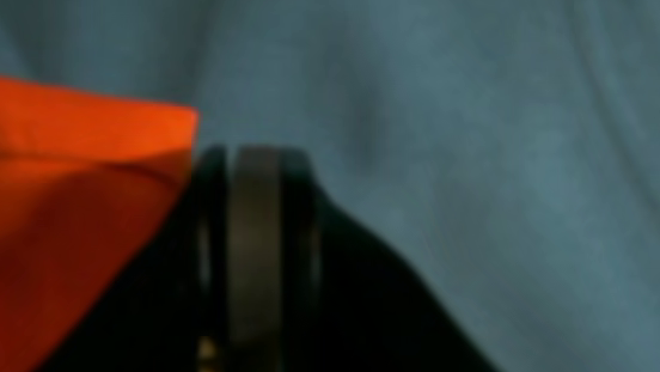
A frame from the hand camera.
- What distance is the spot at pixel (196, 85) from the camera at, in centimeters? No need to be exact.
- 16 centimeters
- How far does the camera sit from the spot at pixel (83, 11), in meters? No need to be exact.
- 0.16 meters
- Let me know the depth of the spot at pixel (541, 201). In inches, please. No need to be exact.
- 7 inches
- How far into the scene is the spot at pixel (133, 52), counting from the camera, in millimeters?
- 160 millimeters
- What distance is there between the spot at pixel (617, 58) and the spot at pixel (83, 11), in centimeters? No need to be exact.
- 13 centimeters
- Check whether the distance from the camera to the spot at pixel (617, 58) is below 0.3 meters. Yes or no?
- yes
